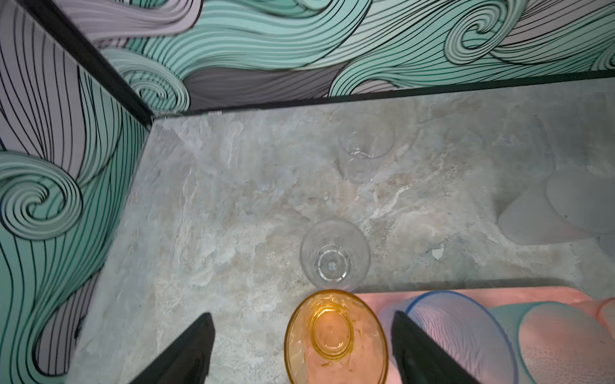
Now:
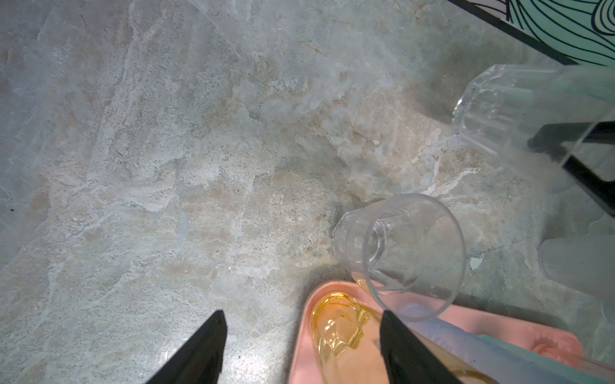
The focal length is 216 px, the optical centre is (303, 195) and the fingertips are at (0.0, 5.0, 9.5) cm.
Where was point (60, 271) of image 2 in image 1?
[162, 334]
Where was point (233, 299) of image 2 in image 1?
[256, 329]
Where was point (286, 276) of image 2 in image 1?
[287, 305]
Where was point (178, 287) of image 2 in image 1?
[222, 329]
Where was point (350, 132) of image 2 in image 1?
[307, 199]
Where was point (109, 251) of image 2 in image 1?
[184, 316]
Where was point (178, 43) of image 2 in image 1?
[205, 193]
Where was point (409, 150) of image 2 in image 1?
[350, 193]
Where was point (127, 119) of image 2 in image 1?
[186, 240]
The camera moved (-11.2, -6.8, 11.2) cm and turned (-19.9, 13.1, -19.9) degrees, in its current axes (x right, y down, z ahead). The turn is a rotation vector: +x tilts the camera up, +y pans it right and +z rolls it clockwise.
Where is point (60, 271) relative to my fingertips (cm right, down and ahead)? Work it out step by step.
Match in image 1: (162, 334)
Lens distortion: small, but non-square pixels can throw off triangulation
Depth by eye ~ 18.3 cm
Right of the camera ~ -20.7 cm
Down from the camera ~ 6.0 cm
From the fingertips = (right, down, depth) - fingertips = (-20.7, 6.0, 18.3) - (0.0, 5.0, 9.5) = (-20.7, 1.0, 8.8) cm
Between the fingers? no
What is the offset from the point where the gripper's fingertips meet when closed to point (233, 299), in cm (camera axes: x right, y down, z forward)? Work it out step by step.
Match in image 1: (256, 329)
Lens distortion: small
Corrected for the turn = (256, 329) rotated by (19.9, -13.1, 19.9) degrees = (181, 219)
Shift in y = 219 - 299 = -80 px
Pixels from centre = 219 - 195 = 24 px
Depth = (focal length * move down - pixels from centre * move ahead) / shift = (216 * (-6.8) - 24 * 11.2) / (-80) = (-1468.8 - 268.8) / (-80) = -1737.6 / (-80) = 21.7 cm
Right of the camera ~ -7.1 cm
Down from the camera ~ 9.8 cm
From the fingertips = (right, down, depth) - fingertips = (-7.1, 9.8, 21.7) - (0.0, 5.0, 9.5) = (-7.1, 4.8, 12.2) cm
Between the fingers? no
